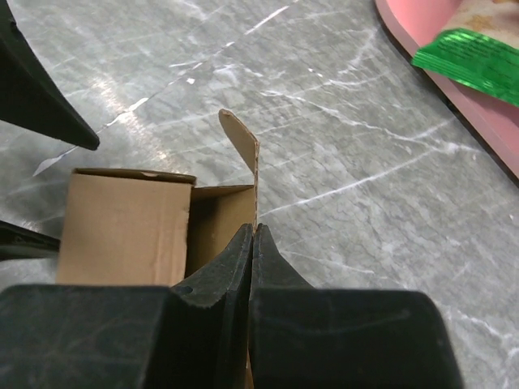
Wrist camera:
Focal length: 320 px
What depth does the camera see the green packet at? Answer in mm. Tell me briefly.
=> Approximately 296 millimetres.
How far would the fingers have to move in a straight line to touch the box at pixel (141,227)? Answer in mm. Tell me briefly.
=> 60 millimetres, roughly.
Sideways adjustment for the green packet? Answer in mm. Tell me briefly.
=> Estimate: 205 millimetres to the right.
